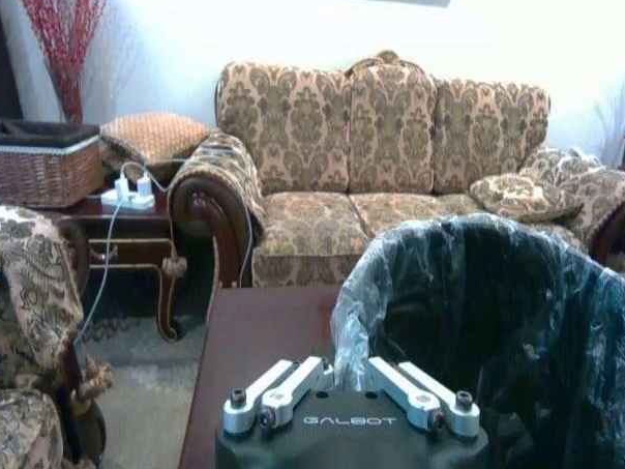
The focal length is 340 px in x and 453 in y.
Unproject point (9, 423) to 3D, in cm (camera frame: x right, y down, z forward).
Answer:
(-62.2, 29.3, 70.2)

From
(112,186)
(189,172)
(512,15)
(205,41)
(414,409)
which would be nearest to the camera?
(414,409)

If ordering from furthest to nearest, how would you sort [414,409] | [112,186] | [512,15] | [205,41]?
[512,15], [205,41], [112,186], [414,409]

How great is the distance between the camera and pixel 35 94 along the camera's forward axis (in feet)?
6.426

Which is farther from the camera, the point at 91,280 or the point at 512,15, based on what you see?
the point at 512,15

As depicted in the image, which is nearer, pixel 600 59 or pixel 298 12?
pixel 298 12

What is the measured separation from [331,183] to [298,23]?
0.765m

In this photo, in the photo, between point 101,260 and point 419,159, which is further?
point 419,159

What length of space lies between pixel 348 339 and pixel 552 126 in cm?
290.5

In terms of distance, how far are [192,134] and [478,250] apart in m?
1.747

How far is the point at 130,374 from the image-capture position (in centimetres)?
145.0

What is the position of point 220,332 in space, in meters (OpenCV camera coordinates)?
(-0.232, 0.187, 0.857)

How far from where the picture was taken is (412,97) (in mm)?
1956

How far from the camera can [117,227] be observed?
4.638ft

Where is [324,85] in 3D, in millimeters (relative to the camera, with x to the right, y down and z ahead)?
(68, -628, 1892)

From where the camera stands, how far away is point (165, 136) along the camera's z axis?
1.688 meters

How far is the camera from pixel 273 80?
6.043 ft

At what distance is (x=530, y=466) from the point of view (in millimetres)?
255

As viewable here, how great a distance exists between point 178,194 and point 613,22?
2927 mm

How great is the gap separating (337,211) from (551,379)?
1.454 m

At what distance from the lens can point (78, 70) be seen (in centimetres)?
182.8

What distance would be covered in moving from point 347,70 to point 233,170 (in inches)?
37.24

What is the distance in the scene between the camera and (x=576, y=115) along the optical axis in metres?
2.417
